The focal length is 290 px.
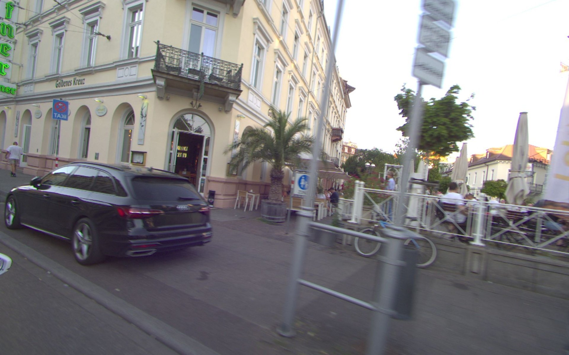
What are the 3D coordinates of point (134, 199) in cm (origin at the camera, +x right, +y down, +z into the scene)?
(-198, 18, 384)

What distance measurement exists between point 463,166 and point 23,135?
26857 millimetres

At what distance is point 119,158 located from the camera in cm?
1307

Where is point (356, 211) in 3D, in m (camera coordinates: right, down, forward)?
(1.66, 0.58, 6.90)

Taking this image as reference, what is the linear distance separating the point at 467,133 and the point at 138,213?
6.96m

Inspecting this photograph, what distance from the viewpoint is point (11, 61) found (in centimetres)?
1832

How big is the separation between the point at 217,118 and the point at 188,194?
790cm

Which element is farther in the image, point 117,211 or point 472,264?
point 472,264

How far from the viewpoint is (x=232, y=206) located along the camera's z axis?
13004mm

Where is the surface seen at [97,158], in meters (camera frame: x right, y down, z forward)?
(-8.52, -1.16, 13.22)

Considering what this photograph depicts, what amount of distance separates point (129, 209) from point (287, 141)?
24.5 feet

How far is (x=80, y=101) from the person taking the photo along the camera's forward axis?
14.3 meters

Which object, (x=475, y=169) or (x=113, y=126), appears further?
(x=475, y=169)

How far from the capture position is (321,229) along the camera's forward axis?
10.1 metres

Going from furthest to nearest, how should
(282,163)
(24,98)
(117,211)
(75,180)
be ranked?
(24,98) → (282,163) → (75,180) → (117,211)

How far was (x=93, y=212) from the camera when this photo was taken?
13.2 feet

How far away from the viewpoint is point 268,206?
10.8 m

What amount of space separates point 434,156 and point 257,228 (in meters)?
5.11

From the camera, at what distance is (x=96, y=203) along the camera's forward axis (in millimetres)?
3962

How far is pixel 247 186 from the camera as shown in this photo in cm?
1517

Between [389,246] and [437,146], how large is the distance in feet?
8.20

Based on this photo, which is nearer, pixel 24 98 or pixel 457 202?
pixel 457 202

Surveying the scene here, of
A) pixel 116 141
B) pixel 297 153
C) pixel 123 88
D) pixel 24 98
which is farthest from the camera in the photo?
pixel 24 98
